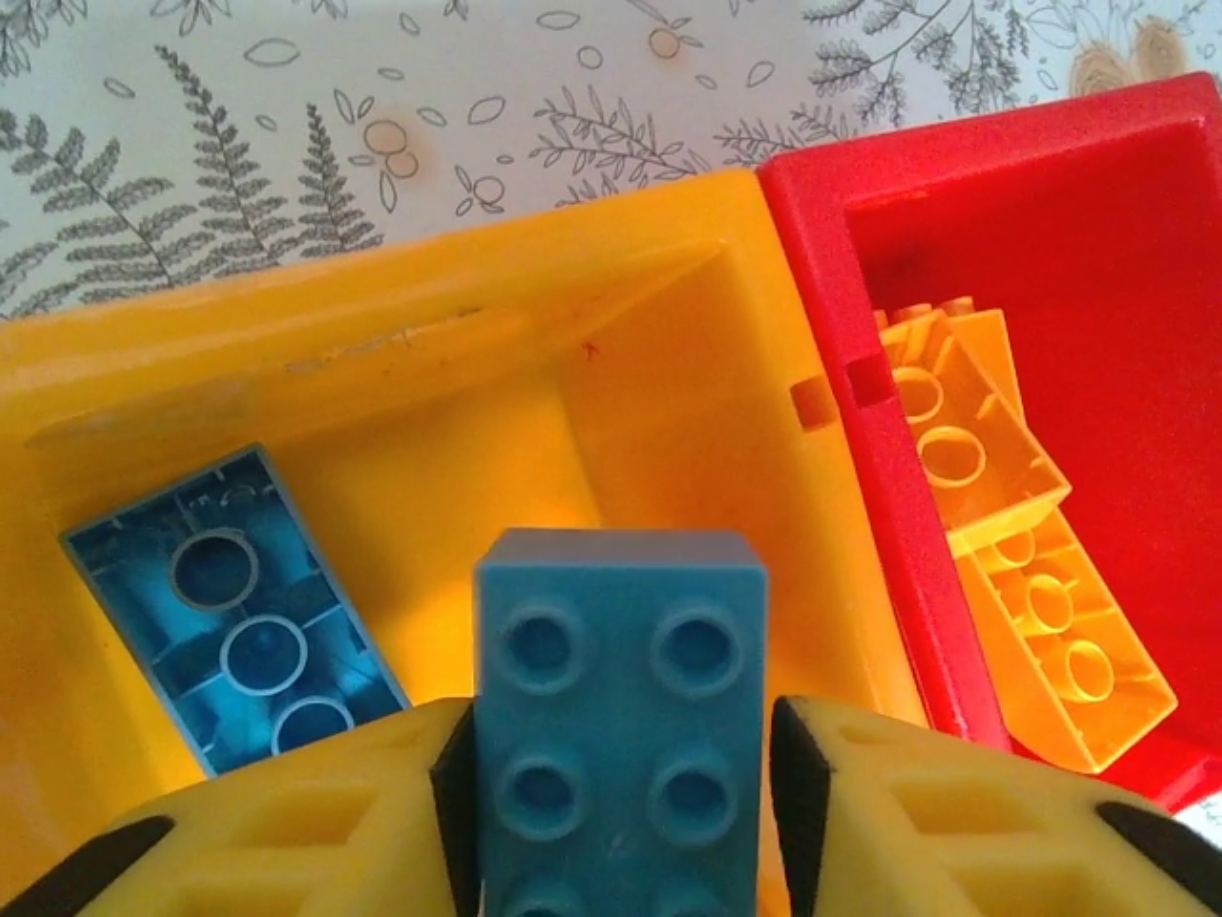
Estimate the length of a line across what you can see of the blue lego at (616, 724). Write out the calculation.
Physical size ≈ 3.0 cm
Opposite edges: (476, 724), (762, 724)
Apparent size = 762 - 476 = 286 px
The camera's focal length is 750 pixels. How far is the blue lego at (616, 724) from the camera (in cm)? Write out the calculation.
Distance = focal length × physical size / apparent size = 750 × 3.0 / 286 = 7.9 cm
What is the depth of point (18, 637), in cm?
9.7
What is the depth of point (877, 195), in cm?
11.0
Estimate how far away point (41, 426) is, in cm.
7.0
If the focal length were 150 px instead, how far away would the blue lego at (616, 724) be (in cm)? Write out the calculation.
Distance = focal length × physical size / apparent size = 150 × 3.0 / 286 = 1.6 cm
